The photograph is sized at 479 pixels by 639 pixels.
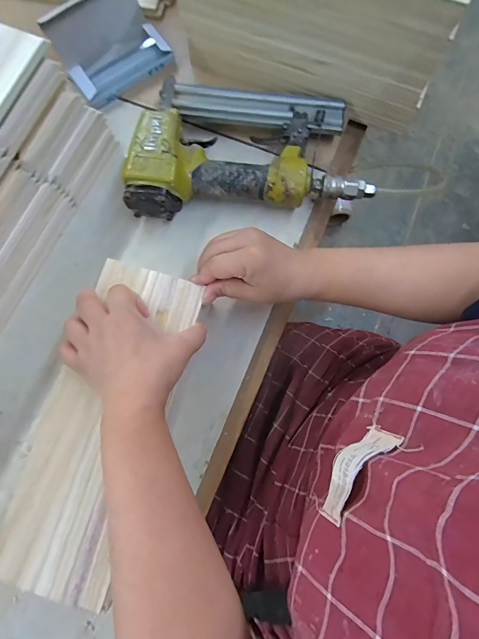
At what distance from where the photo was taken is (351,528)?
0.17 m

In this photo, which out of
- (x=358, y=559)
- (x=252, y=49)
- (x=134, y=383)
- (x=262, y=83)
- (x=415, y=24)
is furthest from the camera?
(x=262, y=83)

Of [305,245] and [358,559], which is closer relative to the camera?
[358,559]

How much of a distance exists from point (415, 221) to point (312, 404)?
99.9 centimetres

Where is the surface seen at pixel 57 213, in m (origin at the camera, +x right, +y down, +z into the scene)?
(-0.202, -0.118, 0.391)

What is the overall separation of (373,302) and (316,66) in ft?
0.90

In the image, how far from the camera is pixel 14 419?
36.7cm

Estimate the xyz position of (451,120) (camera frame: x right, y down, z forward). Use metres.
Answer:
(0.754, -0.707, 1.247)

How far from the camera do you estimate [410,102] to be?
383 millimetres

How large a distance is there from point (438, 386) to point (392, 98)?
0.34 meters

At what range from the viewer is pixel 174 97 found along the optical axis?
0.40m

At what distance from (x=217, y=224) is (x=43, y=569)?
1.171 feet

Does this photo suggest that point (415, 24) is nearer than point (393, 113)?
Yes

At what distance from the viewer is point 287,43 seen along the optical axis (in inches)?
14.83

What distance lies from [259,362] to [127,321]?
0.523ft

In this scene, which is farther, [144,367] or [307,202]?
[307,202]

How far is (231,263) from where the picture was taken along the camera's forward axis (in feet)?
0.96

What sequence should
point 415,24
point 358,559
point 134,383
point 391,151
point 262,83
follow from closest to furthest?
point 358,559 → point 134,383 → point 415,24 → point 262,83 → point 391,151

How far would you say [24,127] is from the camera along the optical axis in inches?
12.67

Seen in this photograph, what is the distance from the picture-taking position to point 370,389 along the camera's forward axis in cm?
25.3

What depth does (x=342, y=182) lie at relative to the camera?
14.83 inches

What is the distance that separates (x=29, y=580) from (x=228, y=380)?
0.750 feet

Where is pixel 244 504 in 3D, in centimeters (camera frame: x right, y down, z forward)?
(0.5, 20.8, 39.4)
